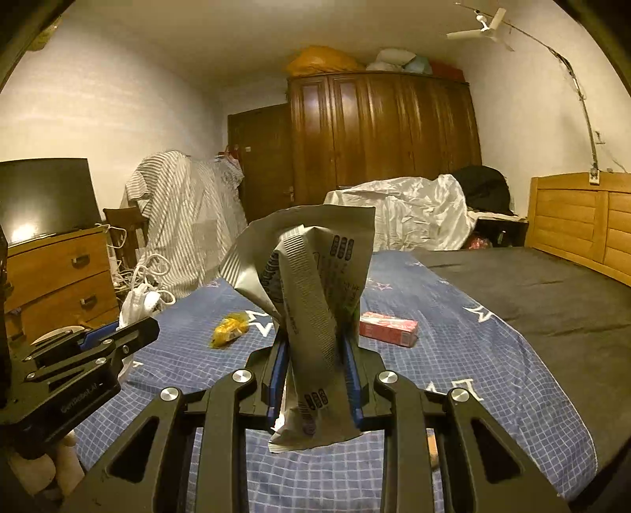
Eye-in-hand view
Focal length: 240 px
Which object lies further away from the lens, pixel x=181, y=169 or the crumpled grey wrapper located at x=316, y=315?
(A) pixel x=181, y=169 (B) the crumpled grey wrapper located at x=316, y=315
=> A
Which object lies further away from the lens, pixel x=424, y=100 or pixel x=276, y=372?
(A) pixel x=424, y=100 (B) pixel x=276, y=372
=> A
Which object lies further away from the lens, pixel x=287, y=277 or pixel x=228, y=203?
(A) pixel x=228, y=203 (B) pixel x=287, y=277
=> A
what is distance of pixel x=405, y=155 to the camera
(A) 4.03 metres (B) 1.94 metres (C) 0.93 metres
=> B
Range to pixel x=317, y=198?
(A) 2.14 metres (B) 1.02 metres
=> A
Give an estimate of the distance between pixel x=424, y=100 and the crumpled grey wrapper located at x=316, y=315.
(A) 4.20 metres (B) 2.61 metres (C) 1.62 metres
=> B
